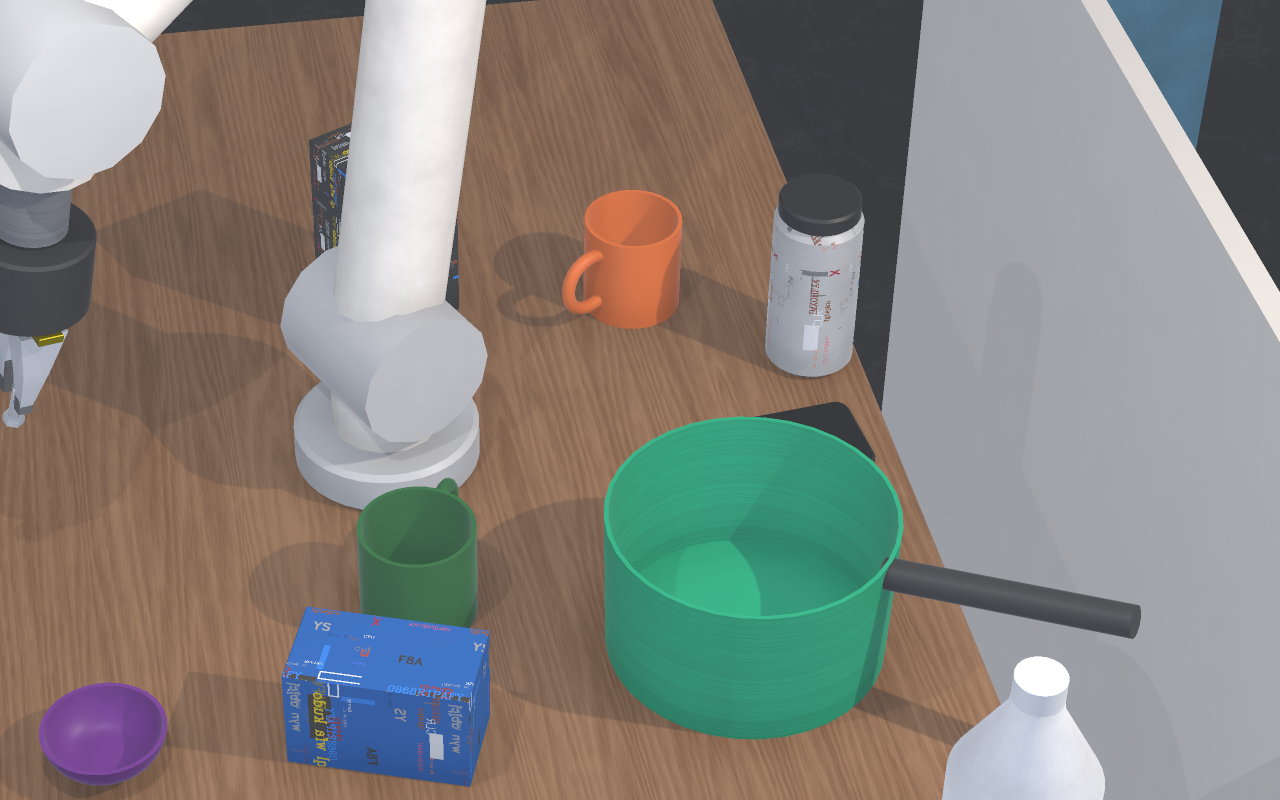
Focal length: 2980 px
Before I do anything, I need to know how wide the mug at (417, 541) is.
0.08 meters.

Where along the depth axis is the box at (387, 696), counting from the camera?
1.91 meters.

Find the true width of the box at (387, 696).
0.14 meters.

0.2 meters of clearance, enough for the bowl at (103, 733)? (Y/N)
Y.

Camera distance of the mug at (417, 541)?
2.09 meters.

